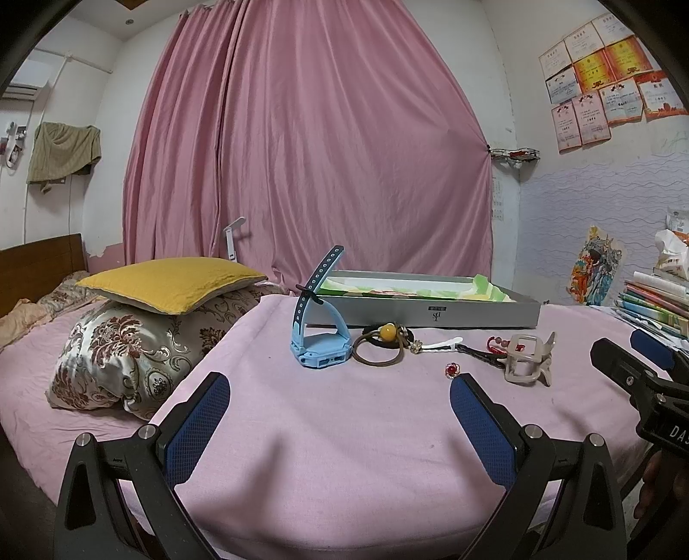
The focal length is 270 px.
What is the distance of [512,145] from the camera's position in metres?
1.224

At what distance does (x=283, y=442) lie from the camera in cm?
14.1

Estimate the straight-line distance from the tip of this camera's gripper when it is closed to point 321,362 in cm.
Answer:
10.3

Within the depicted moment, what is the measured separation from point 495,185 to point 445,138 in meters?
0.425

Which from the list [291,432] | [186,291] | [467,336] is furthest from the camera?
[186,291]

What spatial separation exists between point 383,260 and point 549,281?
0.964m

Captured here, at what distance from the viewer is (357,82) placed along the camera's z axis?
3.769ft

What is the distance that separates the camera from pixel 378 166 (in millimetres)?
1299

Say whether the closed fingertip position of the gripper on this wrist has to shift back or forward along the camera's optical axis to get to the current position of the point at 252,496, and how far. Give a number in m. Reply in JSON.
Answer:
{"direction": "back", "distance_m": 0.031}

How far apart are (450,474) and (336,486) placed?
0.207 ft

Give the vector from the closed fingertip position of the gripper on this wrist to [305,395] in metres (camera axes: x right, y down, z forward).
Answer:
(-0.026, 0.037, 0.059)

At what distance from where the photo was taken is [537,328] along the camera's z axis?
32.4 centimetres

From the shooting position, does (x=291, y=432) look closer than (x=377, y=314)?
Yes

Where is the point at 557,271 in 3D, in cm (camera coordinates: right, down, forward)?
(112.6, -15.1, 103.2)

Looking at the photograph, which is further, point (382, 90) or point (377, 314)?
point (382, 90)

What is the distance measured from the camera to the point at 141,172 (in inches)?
51.72

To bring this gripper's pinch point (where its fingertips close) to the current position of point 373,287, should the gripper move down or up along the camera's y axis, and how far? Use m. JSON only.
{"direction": "up", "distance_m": 0.061}

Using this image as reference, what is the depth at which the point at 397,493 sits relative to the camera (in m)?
0.106

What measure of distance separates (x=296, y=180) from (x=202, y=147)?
0.655 metres

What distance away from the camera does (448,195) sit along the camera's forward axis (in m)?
1.320

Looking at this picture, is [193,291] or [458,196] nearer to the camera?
[193,291]

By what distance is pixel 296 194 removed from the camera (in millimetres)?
1380

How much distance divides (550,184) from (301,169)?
1406 mm

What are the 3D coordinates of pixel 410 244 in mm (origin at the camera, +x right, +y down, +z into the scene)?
(390, -309, 1417)

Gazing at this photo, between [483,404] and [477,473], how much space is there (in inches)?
2.83

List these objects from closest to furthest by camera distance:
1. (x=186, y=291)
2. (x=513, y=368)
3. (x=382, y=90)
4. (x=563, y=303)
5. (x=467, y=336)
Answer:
(x=513, y=368) < (x=467, y=336) < (x=186, y=291) < (x=563, y=303) < (x=382, y=90)

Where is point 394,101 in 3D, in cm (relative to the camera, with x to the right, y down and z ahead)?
(30.7, -113.5, 118.0)
